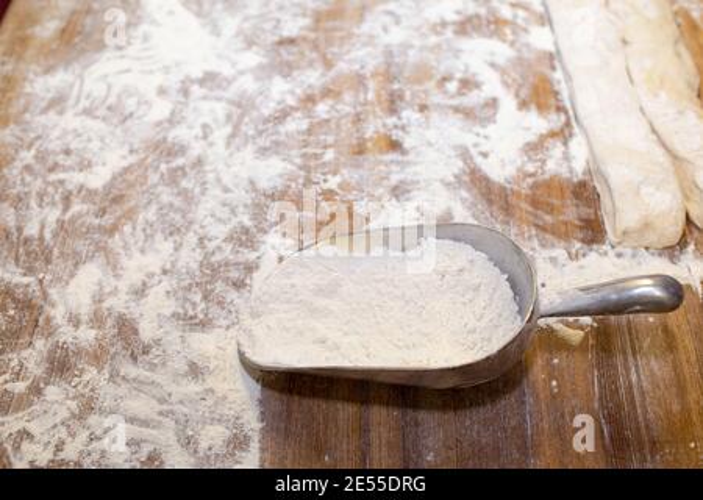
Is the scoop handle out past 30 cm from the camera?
Yes
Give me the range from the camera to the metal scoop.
~69 cm
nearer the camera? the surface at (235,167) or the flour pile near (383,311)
The flour pile near (383,311)
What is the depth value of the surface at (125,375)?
~73 cm
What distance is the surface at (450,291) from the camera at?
~71 cm
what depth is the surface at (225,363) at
~73 cm
